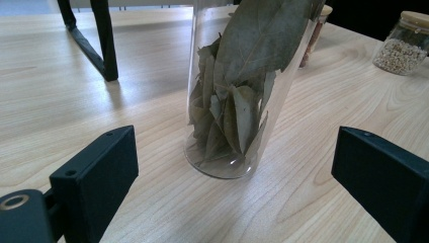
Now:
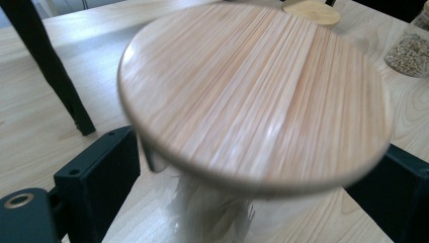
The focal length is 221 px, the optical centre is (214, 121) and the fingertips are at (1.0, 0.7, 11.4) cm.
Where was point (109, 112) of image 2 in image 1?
[132, 70]
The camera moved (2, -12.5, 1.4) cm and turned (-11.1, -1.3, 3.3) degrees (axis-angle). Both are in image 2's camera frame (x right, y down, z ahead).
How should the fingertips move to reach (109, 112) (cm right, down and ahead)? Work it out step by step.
Match in image 1: (132, 70)
Lens distortion: small
Without the rotation = (132, 70) rotated by (11.1, 1.3, -3.3) degrees = (128, 28)
Parallax in y = 28 - 112 = -84 px
Pixels from centre = 28 - 121 = -93 px
Depth = (focal length * move down - pixels from centre * move ahead) / parallax = (221 * (-12.5) - (-93) * 1.4) / (-84) = (-2762.5 - (-130.2)) / (-84) = -2632.3 / (-84) = 31.3 cm
Right of the camera = (x - centre x) * depth / focal length = (109 - 214) * 31.3 / 221 = -14.9 cm
Down from the camera = (y - centre y) * depth / focal length = (112 - 121) * 31.3 / 221 = -1.3 cm
Offset = (right, down, depth) - fingertips = (-14.9, -1.3, 31.3) - (1.0, 0.7, 11.4) = (-15.9, -2.0, 19.9) cm
Between the fingers? no
